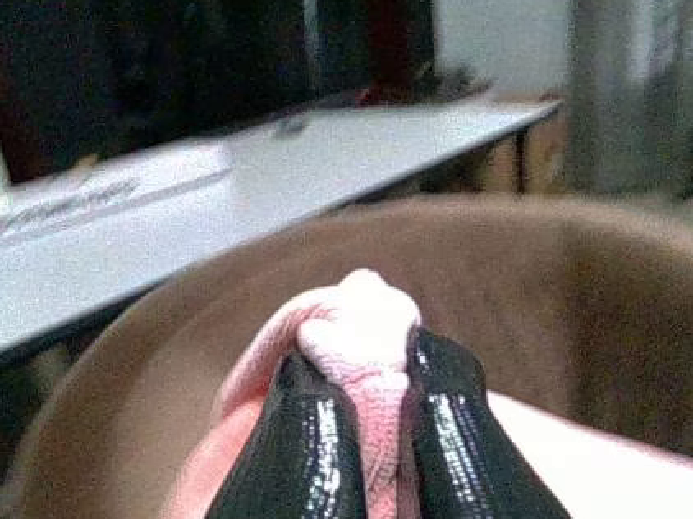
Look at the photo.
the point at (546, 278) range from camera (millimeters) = 765
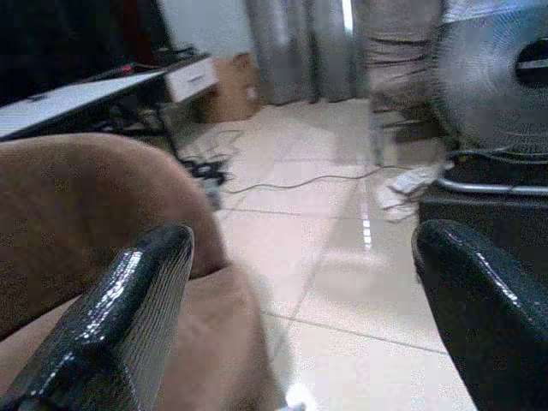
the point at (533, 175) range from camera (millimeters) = 800
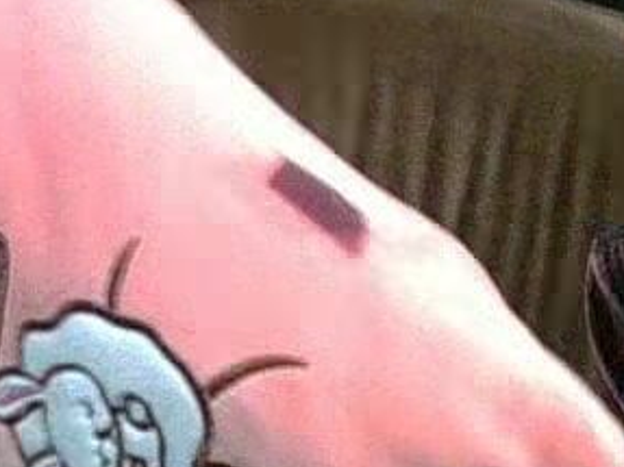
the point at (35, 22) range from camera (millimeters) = 235
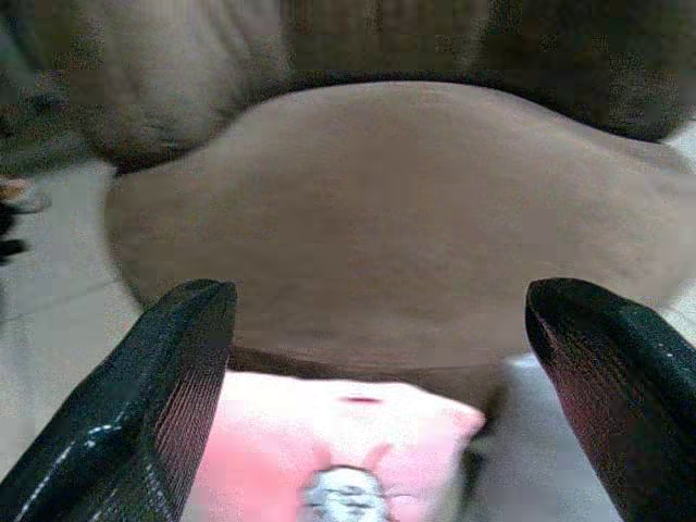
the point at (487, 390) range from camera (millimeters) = 372
